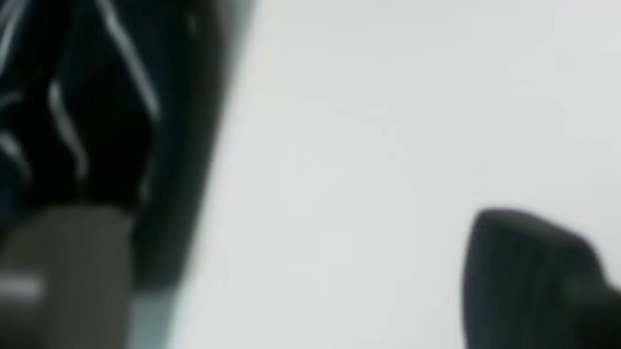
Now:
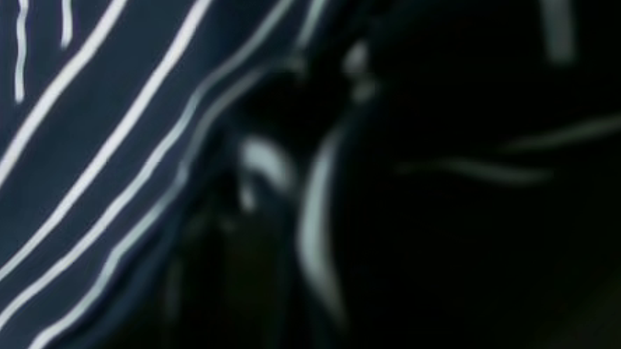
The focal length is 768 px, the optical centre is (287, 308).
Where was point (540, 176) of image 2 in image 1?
[88, 110]
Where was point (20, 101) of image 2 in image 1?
out of view
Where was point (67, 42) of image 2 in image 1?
out of view
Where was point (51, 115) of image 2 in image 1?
out of view
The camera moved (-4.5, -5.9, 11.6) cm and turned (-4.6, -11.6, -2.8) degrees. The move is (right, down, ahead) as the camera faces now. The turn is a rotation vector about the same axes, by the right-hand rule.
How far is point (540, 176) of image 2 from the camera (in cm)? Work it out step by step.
In image 1: (88, 110)
Lens distortion: small
Without the rotation = (88, 110) rotated by (4.6, 11.6, 2.8) degrees = (256, 44)
Parallax in x = 256 - 540 = -284 px
Pixels from centre = 256 - 287 = -31 px
Depth = (focal length * move right - pixels from centre * move ahead) / parallax = (768 * (-4.5) - (-31) * 11.6) / (-284) = (-3456 - (-359.6)) / (-284) = -3096.4 / (-284) = 10.9 cm
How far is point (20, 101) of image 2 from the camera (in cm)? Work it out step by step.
In image 1: out of view, so can't triangulate
Depth ~ 25.0 cm
